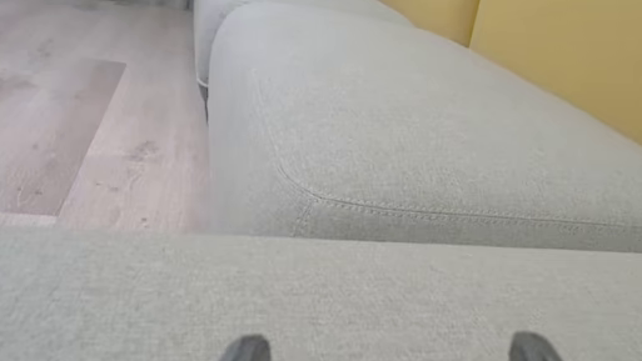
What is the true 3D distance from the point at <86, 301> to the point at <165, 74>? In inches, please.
roughly 79.9 in
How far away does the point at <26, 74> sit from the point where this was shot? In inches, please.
76.5 in, roughly.
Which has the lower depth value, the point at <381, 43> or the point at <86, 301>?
The point at <86, 301>, it seems.
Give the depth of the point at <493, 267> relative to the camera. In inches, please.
Roughly 13.5 in from the viewpoint.
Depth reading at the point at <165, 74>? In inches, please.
I'd estimate 86.6 in.
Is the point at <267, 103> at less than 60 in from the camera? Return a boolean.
true
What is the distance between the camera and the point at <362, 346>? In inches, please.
Around 9.3 in.
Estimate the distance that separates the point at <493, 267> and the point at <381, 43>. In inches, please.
Just about 32.1 in.
